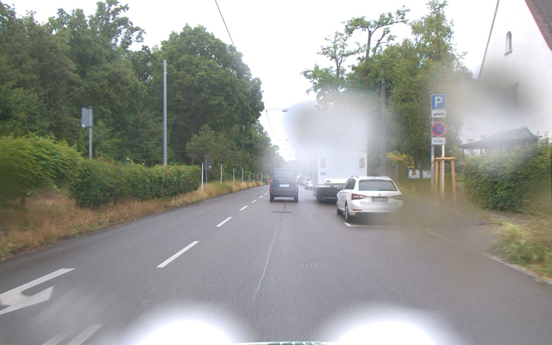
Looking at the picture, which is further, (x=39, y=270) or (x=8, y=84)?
(x=8, y=84)

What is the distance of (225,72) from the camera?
51.1 meters

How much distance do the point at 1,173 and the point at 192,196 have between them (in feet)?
56.4

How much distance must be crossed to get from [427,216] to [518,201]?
473 cm

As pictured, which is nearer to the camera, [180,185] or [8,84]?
[8,84]

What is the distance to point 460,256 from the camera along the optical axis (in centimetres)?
890

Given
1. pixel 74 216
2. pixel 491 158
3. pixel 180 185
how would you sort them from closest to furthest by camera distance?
pixel 74 216 → pixel 491 158 → pixel 180 185

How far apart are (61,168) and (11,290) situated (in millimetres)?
5340

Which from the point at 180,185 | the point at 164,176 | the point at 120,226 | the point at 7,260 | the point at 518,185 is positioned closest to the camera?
the point at 7,260

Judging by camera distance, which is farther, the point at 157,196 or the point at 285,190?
the point at 285,190

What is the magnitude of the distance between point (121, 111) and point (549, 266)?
122 ft

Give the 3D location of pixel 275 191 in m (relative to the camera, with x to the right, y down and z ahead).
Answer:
(-0.25, 1.13, 25.25)

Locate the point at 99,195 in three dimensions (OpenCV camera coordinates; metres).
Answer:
(-5.59, 0.74, 14.31)

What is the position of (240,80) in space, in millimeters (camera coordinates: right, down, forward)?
(-4838, -10203, 55807)

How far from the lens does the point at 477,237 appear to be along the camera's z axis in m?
11.0

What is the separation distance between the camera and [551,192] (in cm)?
1406

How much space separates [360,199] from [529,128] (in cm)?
1787

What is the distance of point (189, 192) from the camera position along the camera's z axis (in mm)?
26263

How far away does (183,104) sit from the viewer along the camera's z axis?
56.1 m

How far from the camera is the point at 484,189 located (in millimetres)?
18947

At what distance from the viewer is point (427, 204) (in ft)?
55.6

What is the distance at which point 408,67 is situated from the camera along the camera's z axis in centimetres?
3797

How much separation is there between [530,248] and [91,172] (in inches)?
454
